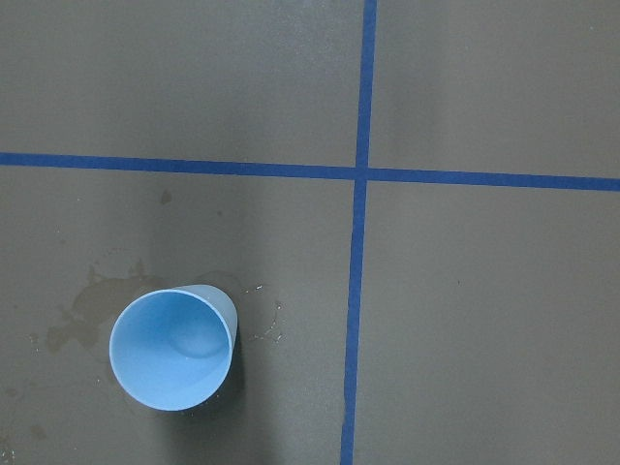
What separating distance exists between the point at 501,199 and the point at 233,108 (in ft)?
0.74

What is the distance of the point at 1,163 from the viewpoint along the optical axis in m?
0.36

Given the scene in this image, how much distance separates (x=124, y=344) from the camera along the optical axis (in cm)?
29.6

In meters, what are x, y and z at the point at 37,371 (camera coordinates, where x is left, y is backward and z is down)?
(0.226, -0.368, 0.116)

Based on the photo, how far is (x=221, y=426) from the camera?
370 mm

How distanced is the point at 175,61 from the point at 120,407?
0.938 feet

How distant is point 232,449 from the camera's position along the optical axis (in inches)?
14.61

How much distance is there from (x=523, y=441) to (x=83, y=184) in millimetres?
417

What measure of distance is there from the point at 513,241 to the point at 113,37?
359 millimetres

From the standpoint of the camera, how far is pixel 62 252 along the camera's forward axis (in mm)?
362

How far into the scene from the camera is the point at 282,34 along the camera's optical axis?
0.35 meters

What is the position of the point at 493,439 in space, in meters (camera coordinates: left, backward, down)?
(-0.152, -0.370, 0.173)

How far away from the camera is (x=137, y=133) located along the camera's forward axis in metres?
0.36

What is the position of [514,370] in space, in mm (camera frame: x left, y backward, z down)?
(-168, -367, 115)

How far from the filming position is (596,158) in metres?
0.36

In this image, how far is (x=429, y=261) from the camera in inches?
14.27

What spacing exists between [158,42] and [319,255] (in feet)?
0.69

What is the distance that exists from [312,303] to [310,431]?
10.7cm
